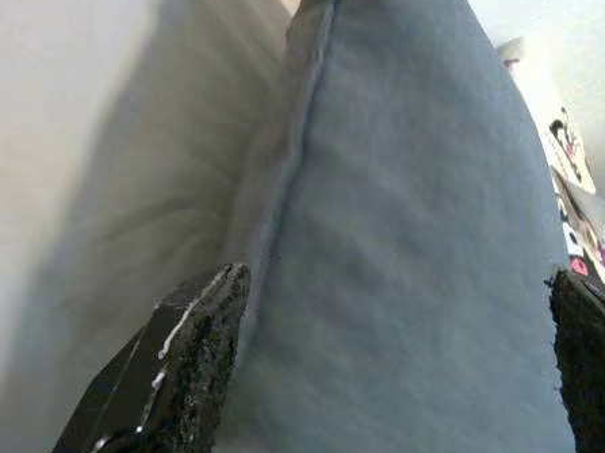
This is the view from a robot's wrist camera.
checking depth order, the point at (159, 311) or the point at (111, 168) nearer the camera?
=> Pretty sure it's the point at (159, 311).
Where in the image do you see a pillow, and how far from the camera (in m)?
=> (412, 271), 0.185 meters
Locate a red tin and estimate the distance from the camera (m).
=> I can't answer that: there isn't a red tin in the photo.
